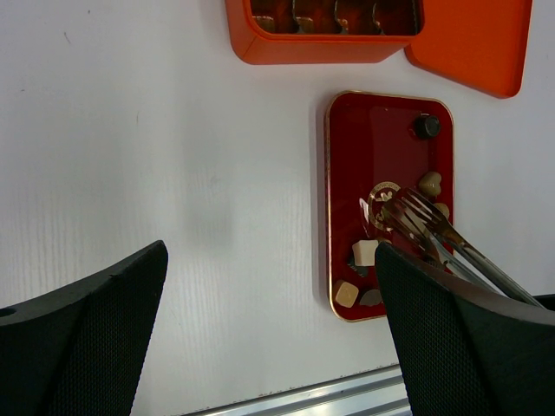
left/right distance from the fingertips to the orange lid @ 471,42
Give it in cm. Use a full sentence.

The left/right displacement of the orange lid @ 471,42 relative to the tool tip is 25.0 cm right.

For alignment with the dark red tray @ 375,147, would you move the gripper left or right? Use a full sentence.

Relative to my fingers, the dark red tray @ 375,147 is on my right.

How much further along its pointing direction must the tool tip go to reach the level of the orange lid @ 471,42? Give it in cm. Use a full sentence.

Looking down the gripper's axis, the fingertips are behind the orange lid @ 471,42 by 35.0 cm.

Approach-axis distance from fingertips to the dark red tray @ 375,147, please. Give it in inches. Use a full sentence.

In the gripper's forward direction, the gap from the tips to the dark red tray @ 375,147 measures 8.4 in.

